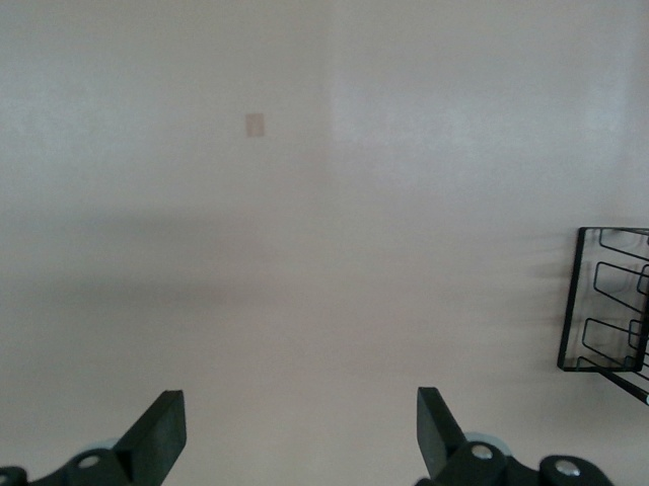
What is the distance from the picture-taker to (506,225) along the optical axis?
562mm

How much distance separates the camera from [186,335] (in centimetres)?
56.4

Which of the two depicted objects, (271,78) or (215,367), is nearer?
(271,78)

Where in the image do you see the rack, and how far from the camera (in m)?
(608, 303), 0.594 m

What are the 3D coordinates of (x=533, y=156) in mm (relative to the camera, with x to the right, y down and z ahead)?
(288, -127, 545)

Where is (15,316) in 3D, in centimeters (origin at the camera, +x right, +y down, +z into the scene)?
(-43.5, 9.6, 54.3)

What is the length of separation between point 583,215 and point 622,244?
79 mm

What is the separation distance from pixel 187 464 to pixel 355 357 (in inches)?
12.28

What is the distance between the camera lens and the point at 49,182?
512 millimetres

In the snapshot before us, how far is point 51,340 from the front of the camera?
55.3cm

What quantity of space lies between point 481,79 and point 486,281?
0.927ft

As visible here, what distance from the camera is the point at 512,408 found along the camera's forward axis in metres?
0.622

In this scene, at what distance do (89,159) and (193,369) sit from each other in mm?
322

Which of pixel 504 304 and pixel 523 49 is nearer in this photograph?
pixel 523 49

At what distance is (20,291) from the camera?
1.761 feet

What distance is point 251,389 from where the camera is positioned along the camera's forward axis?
587mm

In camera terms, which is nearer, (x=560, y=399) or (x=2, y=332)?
(x=2, y=332)

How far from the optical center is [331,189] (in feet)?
1.761
